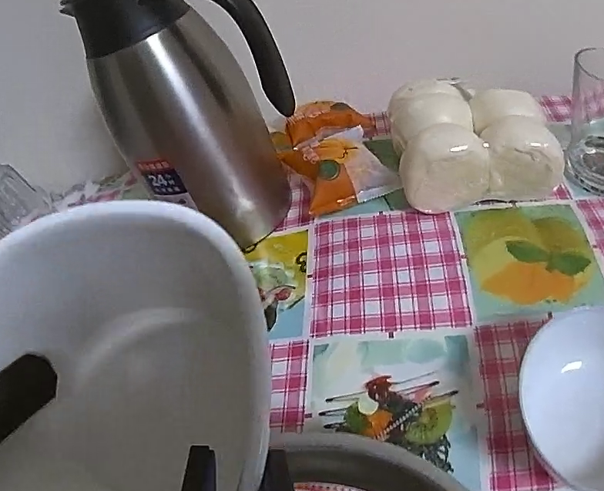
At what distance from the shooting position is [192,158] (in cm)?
36.9

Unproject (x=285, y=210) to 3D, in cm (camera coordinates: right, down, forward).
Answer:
(-1.5, -3.4, 45.6)

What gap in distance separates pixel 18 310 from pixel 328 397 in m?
0.224

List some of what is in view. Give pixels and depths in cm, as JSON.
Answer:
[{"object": "orange packet", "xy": [327, 146], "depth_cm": 44.3}, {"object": "steel thermos jug", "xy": [190, 125], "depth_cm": 35.5}, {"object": "grey plate", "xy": [444, 486], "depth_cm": 20.2}]

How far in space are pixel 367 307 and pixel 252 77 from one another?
315 millimetres

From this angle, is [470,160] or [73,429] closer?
[73,429]

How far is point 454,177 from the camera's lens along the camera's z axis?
1.227 feet

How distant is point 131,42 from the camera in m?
0.312

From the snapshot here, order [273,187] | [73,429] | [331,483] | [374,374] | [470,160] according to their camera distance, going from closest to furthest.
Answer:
[73,429] < [331,483] < [374,374] < [470,160] < [273,187]

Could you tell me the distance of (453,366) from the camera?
1.011 feet

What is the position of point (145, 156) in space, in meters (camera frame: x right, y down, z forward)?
(-0.124, -0.075, 0.368)

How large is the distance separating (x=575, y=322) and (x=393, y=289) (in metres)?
0.146

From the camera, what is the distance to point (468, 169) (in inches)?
14.49

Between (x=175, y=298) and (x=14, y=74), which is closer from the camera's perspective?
(x=175, y=298)

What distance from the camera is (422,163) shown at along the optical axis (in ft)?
1.210

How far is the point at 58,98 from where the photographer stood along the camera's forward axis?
0.542 metres

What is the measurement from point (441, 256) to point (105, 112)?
292 mm

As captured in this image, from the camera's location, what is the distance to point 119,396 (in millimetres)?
162
